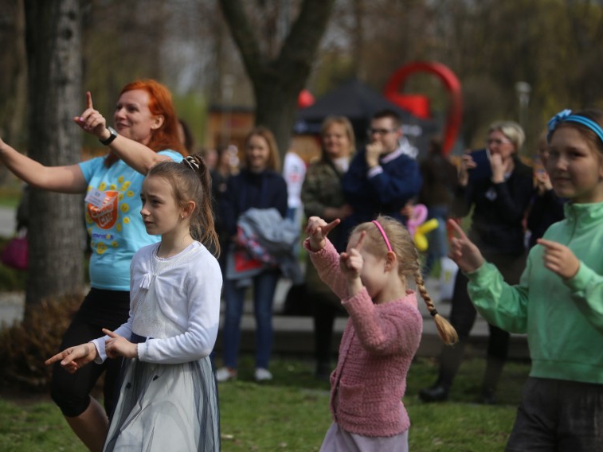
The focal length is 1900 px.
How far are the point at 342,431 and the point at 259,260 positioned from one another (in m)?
7.48

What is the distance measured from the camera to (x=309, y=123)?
1501 inches

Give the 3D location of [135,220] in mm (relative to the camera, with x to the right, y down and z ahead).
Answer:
(-727, -23, 8330)

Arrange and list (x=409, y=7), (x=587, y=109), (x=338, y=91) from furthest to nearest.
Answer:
(x=409, y=7) → (x=338, y=91) → (x=587, y=109)

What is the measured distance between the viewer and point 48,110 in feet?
44.7

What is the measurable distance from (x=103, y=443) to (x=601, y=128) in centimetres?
323

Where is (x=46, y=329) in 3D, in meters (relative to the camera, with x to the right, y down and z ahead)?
(-1.71, 0.69, 12.70)

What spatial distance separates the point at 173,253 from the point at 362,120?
30.9m

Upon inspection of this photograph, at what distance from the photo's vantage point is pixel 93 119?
7.82 m

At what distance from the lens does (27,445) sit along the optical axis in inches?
413

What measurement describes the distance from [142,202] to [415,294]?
160 centimetres

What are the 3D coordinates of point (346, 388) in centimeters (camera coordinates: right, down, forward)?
(16, 59, 684)

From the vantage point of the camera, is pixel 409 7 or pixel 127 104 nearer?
pixel 127 104

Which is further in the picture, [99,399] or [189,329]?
[99,399]

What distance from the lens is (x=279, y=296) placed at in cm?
2259

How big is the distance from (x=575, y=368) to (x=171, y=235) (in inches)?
74.9

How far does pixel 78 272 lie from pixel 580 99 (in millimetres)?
66161

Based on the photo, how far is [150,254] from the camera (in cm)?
729

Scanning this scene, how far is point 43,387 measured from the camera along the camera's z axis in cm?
1274

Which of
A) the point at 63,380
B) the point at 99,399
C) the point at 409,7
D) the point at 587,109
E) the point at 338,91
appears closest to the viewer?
the point at 587,109

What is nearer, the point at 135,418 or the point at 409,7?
the point at 135,418

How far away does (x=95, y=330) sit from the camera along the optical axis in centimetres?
827

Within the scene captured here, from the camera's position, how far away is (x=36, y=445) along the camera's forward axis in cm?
1054
